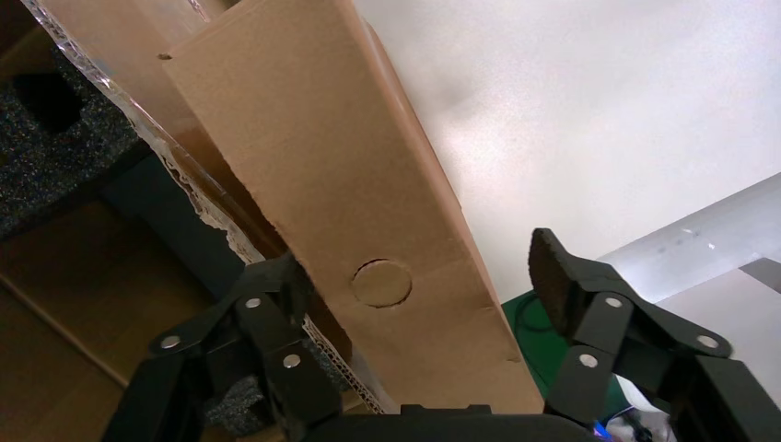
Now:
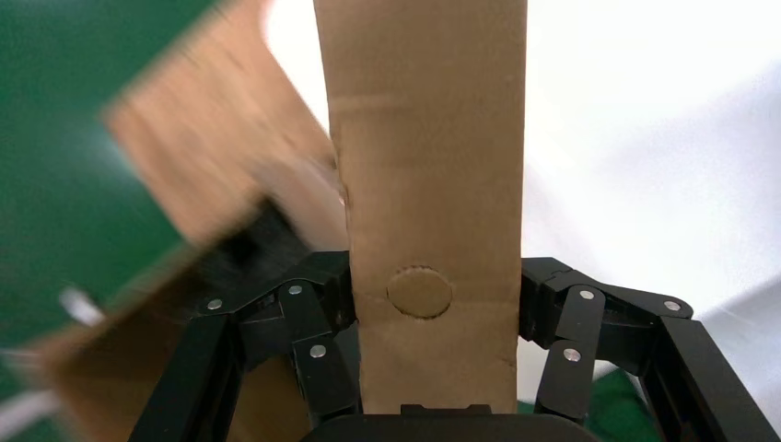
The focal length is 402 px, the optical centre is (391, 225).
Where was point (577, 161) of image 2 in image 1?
out of view
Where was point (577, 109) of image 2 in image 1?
out of view
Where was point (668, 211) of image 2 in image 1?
[675, 70]
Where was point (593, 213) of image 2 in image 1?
[572, 67]
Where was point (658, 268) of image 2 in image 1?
[643, 155]
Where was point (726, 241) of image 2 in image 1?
[736, 120]
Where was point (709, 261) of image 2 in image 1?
[708, 148]
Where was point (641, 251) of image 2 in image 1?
[626, 131]
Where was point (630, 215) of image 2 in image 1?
[622, 75]
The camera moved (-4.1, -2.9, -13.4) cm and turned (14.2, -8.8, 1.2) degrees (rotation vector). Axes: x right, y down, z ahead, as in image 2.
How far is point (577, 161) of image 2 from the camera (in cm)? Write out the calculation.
Match in image 1: out of view, so can't triangulate
Estimated depth: about 37.9 cm
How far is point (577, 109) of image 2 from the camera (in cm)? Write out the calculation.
Match in image 1: out of view, so can't triangulate
Estimated depth: about 36.8 cm
